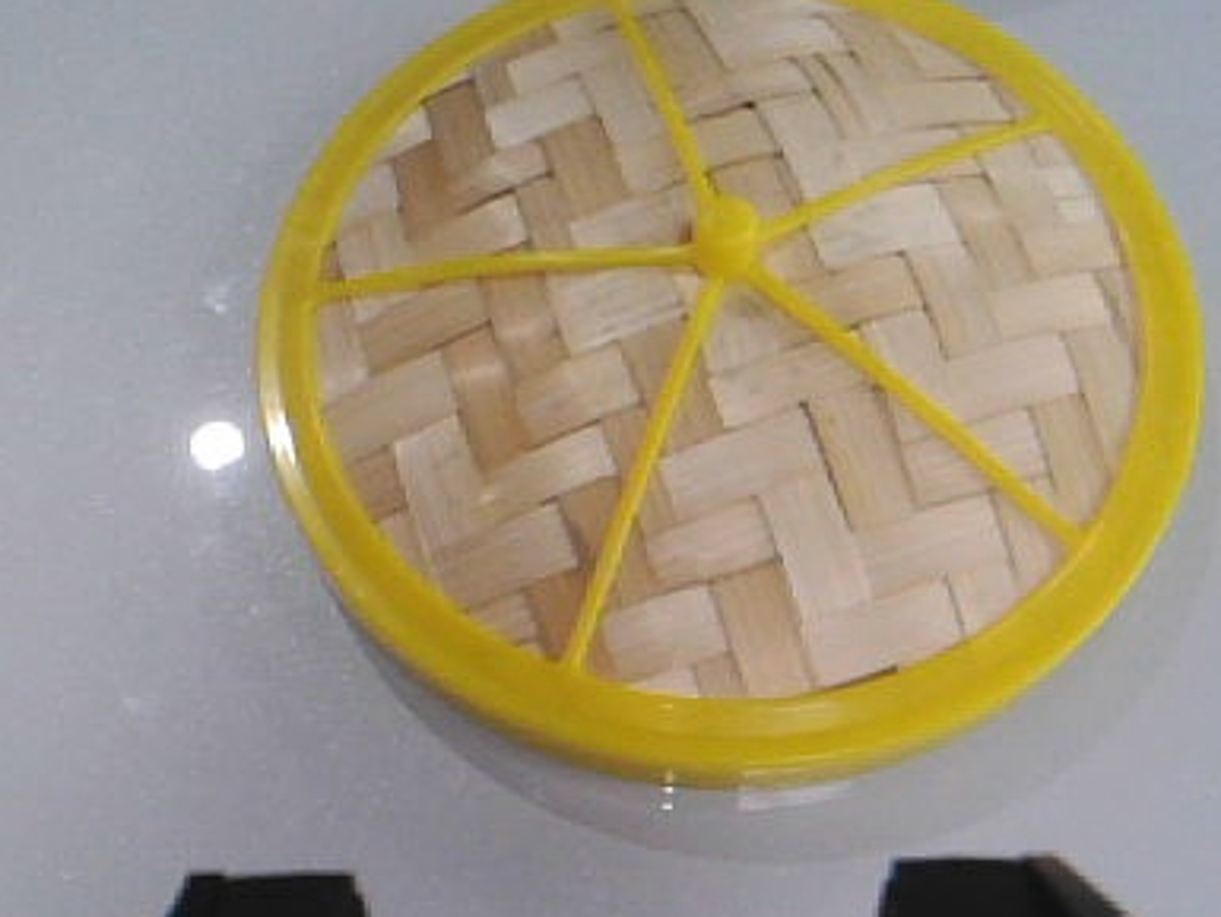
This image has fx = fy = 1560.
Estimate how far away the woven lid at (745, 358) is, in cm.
37.5
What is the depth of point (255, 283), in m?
0.399
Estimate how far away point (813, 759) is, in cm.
32.5
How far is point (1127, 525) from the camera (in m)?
0.341
